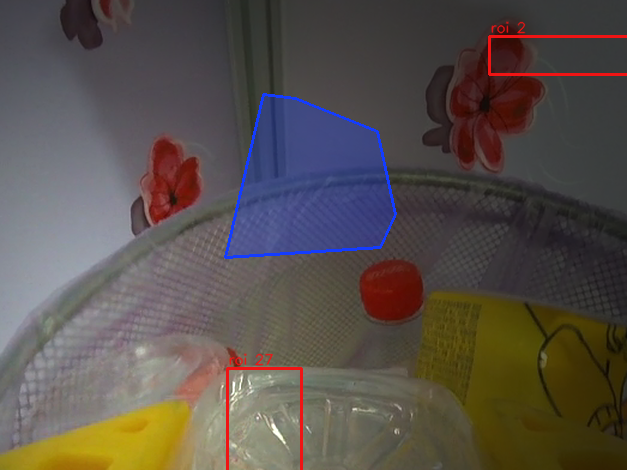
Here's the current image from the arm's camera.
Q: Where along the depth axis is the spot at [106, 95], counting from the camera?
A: 13.2 in
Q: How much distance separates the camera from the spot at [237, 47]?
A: 16.6 in
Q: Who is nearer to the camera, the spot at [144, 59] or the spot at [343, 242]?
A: the spot at [343, 242]
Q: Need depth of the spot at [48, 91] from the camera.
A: 11.8 in
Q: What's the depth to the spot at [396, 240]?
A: 8.7 in
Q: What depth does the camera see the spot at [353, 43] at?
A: 15.7 in
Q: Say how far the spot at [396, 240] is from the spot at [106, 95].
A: 9.4 in
